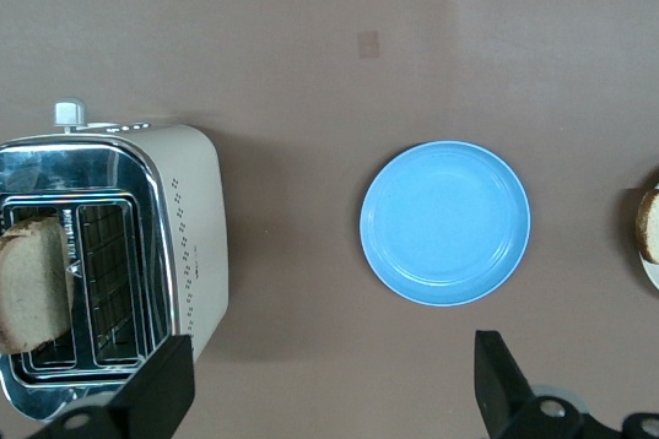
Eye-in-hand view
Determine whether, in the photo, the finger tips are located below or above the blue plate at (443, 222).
below
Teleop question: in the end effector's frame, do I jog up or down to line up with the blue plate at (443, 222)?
down
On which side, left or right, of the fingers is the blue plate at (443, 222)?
right
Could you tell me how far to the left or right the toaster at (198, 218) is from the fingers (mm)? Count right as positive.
-152
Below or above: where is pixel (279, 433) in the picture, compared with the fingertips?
below
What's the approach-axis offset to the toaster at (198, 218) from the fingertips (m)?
0.290
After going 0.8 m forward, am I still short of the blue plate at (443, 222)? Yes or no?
no
